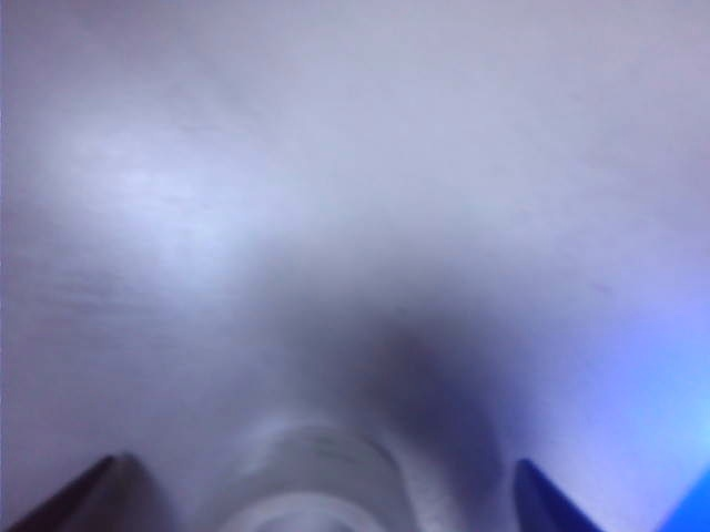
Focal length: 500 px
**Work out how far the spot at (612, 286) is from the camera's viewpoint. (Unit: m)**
0.103 metres

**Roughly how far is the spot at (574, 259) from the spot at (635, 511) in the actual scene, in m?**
0.054 metres

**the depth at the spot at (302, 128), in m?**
0.098 metres

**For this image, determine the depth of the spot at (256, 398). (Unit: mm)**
99 millimetres

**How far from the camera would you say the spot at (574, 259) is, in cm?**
10.2 centimetres

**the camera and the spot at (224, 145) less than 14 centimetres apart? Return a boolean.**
true

